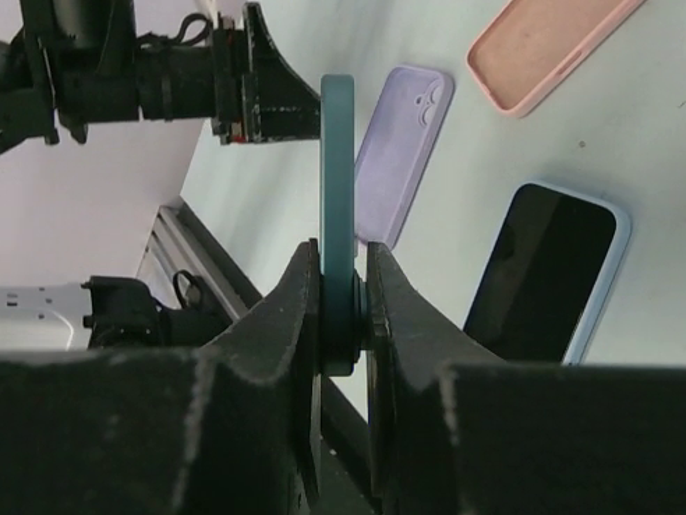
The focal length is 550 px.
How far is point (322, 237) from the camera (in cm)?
11.9
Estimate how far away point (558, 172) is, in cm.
33.1
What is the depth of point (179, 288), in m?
0.713
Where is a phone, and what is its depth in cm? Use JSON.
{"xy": [561, 243], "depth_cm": 30.7}
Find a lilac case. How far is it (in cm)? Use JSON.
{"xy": [416, 99], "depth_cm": 44.6}
